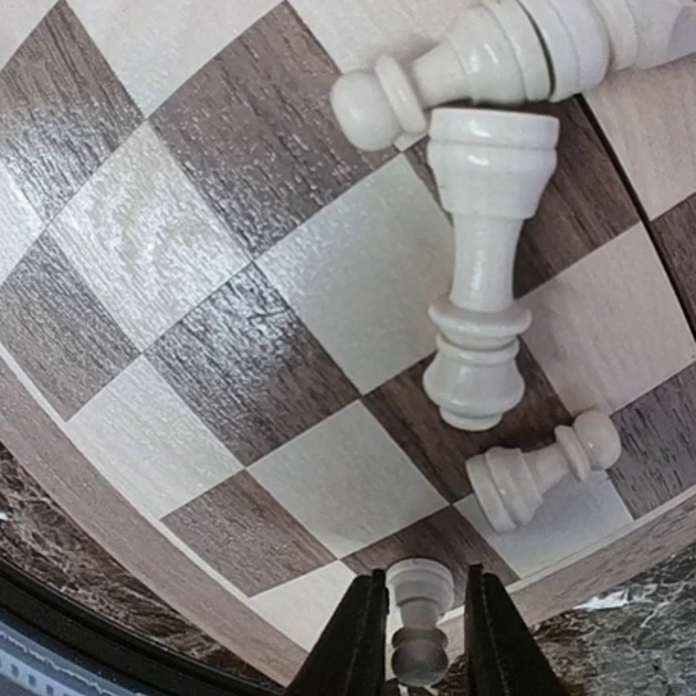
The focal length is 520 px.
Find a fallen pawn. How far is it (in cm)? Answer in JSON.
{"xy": [538, 481], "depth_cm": 9.1}
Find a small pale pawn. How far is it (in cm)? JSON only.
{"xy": [418, 612], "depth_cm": 9.8}
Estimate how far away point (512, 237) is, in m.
0.071
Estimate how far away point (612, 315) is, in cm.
8.8
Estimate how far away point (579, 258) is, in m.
0.084
